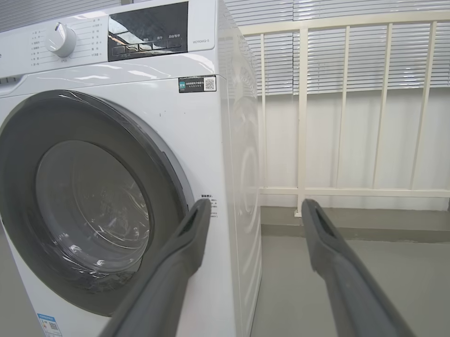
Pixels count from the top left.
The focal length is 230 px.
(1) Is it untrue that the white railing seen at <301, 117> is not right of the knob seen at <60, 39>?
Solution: yes
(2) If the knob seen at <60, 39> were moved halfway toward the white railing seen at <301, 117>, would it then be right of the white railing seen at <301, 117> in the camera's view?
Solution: no
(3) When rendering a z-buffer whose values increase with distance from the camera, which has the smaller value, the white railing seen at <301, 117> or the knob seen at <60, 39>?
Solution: the knob
